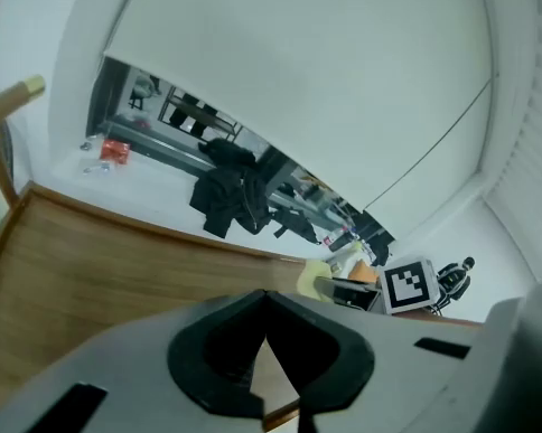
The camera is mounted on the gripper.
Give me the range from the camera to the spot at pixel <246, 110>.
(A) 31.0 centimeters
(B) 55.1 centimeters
B
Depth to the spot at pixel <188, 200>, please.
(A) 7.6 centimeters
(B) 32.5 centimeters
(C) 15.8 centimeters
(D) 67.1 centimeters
D
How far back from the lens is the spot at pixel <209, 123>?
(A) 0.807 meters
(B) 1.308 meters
B
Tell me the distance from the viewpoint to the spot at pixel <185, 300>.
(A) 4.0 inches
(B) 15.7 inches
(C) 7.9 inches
C
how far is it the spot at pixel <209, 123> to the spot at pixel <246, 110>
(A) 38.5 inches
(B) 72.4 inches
A
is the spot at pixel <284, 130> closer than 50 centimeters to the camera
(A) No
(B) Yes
A
